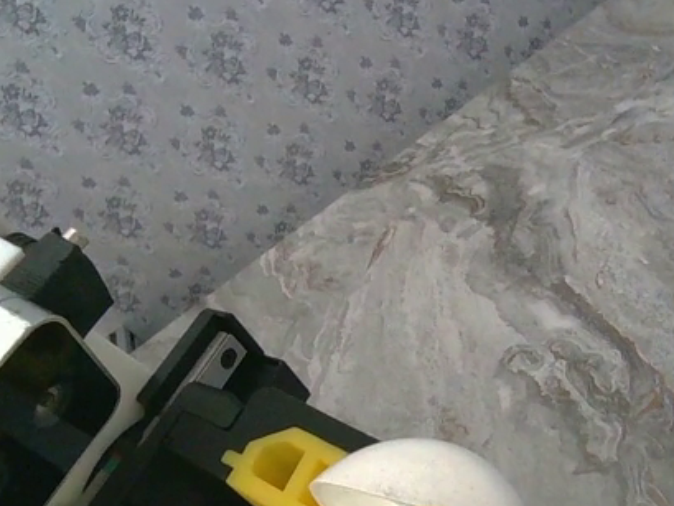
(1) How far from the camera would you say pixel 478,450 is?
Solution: 36.6 centimeters
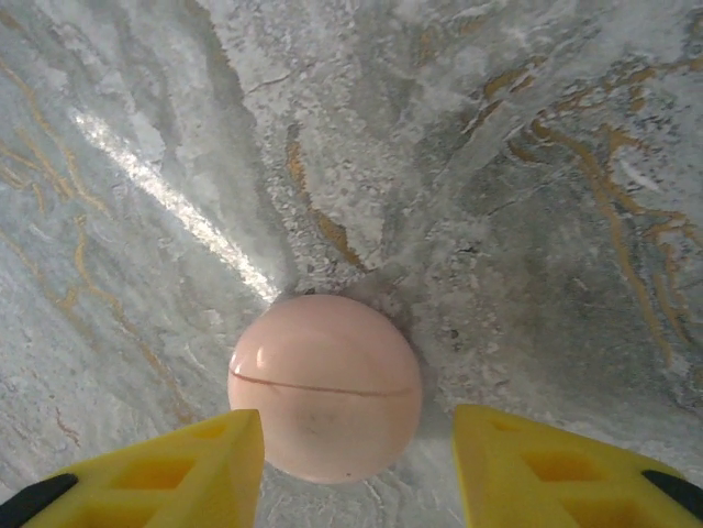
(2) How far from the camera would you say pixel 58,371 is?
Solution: 14.2 centimeters
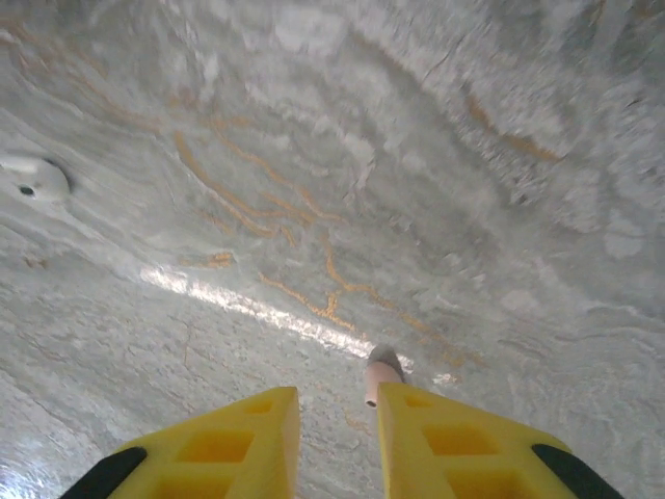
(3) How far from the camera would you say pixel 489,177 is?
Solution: 13.6 centimeters
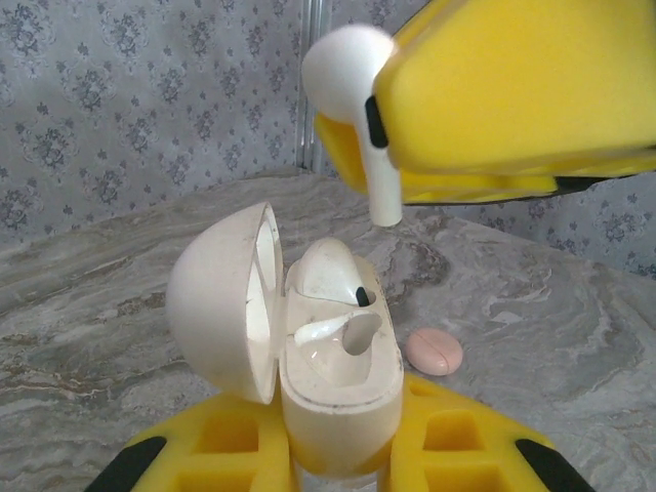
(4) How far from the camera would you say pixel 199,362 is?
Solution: 6.1 centimeters
